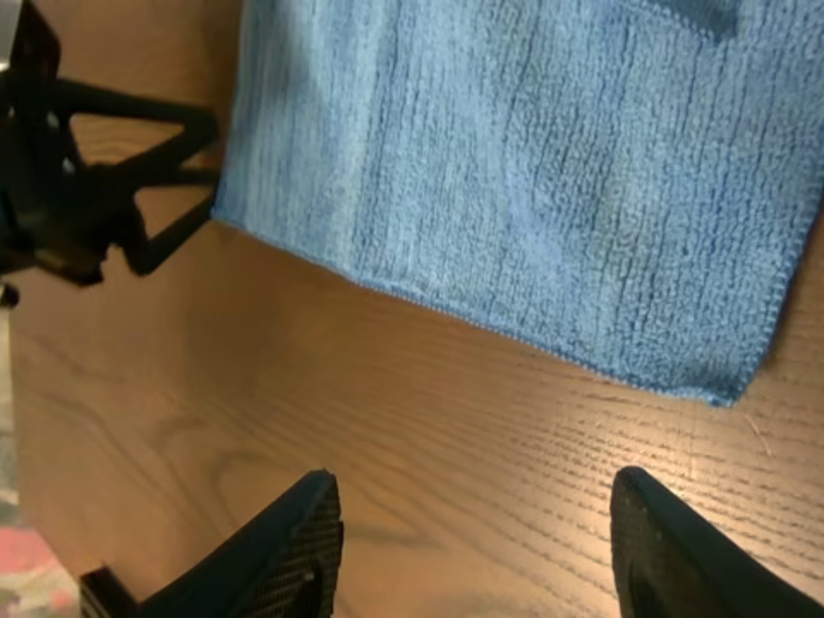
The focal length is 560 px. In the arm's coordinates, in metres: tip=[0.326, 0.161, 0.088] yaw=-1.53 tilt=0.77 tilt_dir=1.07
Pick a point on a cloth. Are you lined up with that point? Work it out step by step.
Cloth: at (539, 162)
Spot straight below the gripper: (677, 405)
Error right in the picture ≈ -0.047 m
Error up in the picture ≈ 0.079 m
Picture right, in the arm's axes = (cos(yaw), sin(yaw)) = (cos(-1.53), sin(-1.53)) = (0.041, -0.999)
Picture up, in the arm's axes = (-sin(yaw), cos(yaw)) = (0.999, 0.041)
Move = error right × picture right + error up × picture up = -0.047 × (0.041, -0.999) + 0.079 × (0.999, 0.041) = (0.077, 0.050) m
Target = tip + move = (0.326, 0.161) + (0.077, 0.050) = (0.403, 0.211) m
Length of the move = √(0.077² + 0.050²) = 0.092 m
Lined up (within 0.02 m)? 0.092 ≥ 0.02, so no
